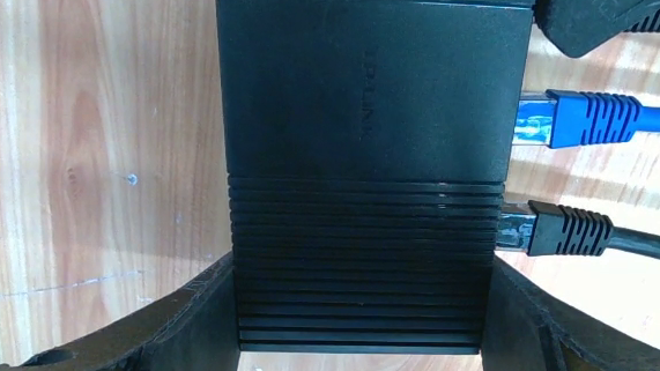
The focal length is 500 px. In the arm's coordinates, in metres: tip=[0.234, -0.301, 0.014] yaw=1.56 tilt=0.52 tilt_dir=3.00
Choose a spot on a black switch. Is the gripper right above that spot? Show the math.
Black switch: pixel (366, 128)
Where the gripper would land: (363, 260)
Gap right in the picture ~ -0.001 m
Gap up in the picture ~ 0.045 m
Picture right, in the arm's axes = (cos(yaw), sin(yaw)) = (cos(1.56), sin(1.56)) = (0.011, 1.000)
Picture up, in the arm's axes = (-sin(yaw), cos(yaw)) = (-1.000, 0.011)
Move = gap right * picture right + gap up * picture up = -0.001 * (0.011, 1.000) + 0.045 * (-1.000, 0.011) = (-0.045, -0.001) m
Goal = tip + move = (0.234, -0.301) + (-0.045, -0.001) = (0.189, -0.302) m
Distance to move = sqrt((-0.045)**2 + (-0.001)**2) = 0.045 m
Lined up (within 0.02 m)? 0.045 >= 0.02, so no
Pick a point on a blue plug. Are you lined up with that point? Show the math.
Blue plug: pixel (577, 119)
Where the gripper would land: (363, 260)
Gap right in the picture ~ 0.051 m
Gap up in the picture ~ 0.046 m
Picture right, in the arm's axes = (cos(yaw), sin(yaw)) = (cos(1.56), sin(1.56)) = (0.011, 1.000)
Picture up, in the arm's axes = (-sin(yaw), cos(yaw)) = (-1.000, 0.011)
Move = gap right * picture right + gap up * picture up = 0.051 * (0.011, 1.000) + 0.046 * (-1.000, 0.011) = (-0.045, 0.052) m
Goal = tip + move = (0.234, -0.301) + (-0.045, 0.052) = (0.189, -0.249) m
Distance to move = sqrt((-0.045)**2 + 0.052**2) = 0.069 m
Lined up (within 0.02 m)? 0.069 >= 0.02, so no
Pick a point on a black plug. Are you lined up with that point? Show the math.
Black plug: pixel (563, 230)
Where the gripper would land: (363, 260)
Gap right in the picture ~ 0.052 m
Gap up in the picture ~ 0.017 m
Picture right, in the arm's axes = (cos(yaw), sin(yaw)) = (cos(1.56), sin(1.56)) = (0.011, 1.000)
Picture up, in the arm's axes = (-sin(yaw), cos(yaw)) = (-1.000, 0.011)
Move = gap right * picture right + gap up * picture up = 0.052 * (0.011, 1.000) + 0.017 * (-1.000, 0.011) = (-0.016, 0.052) m
Goal = tip + move = (0.234, -0.301) + (-0.016, 0.052) = (0.218, -0.249) m
Distance to move = sqrt((-0.016)**2 + 0.052**2) = 0.054 m
Lined up (within 0.02 m)? 0.054 >= 0.02, so no
